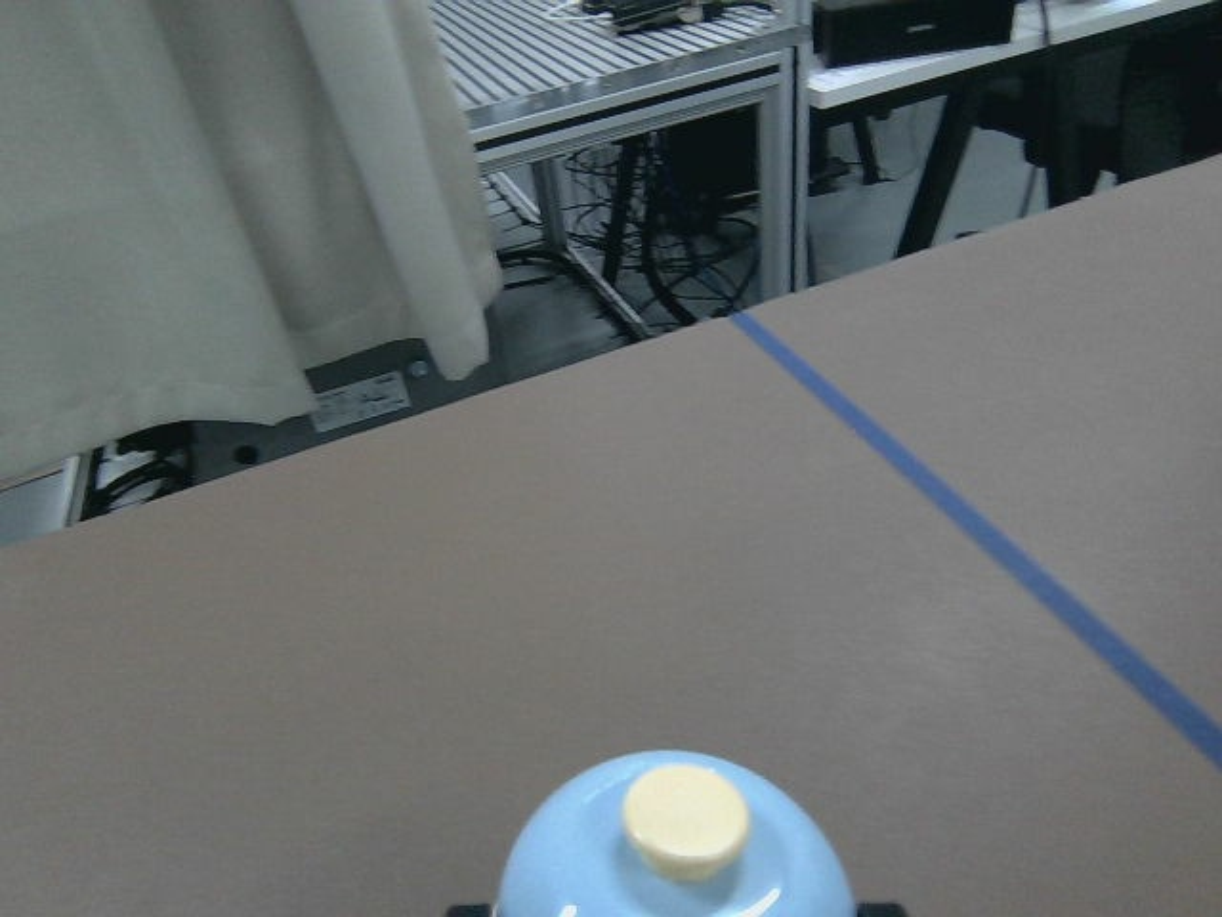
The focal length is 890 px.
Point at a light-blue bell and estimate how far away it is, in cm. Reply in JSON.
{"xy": [655, 831], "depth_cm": 14.0}
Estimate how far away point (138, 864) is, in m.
0.257
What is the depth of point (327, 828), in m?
0.256
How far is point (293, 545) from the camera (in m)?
0.360
